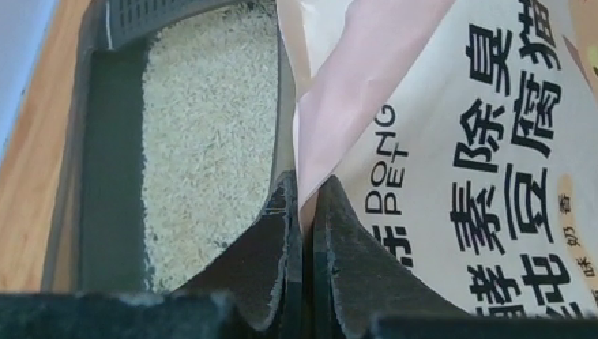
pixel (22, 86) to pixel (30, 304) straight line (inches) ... 30.7
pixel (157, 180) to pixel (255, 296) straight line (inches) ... 19.6
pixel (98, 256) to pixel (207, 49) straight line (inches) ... 8.1
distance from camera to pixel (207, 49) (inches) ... 21.3
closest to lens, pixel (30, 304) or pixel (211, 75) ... pixel (30, 304)
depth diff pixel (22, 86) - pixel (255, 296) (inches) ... 25.8
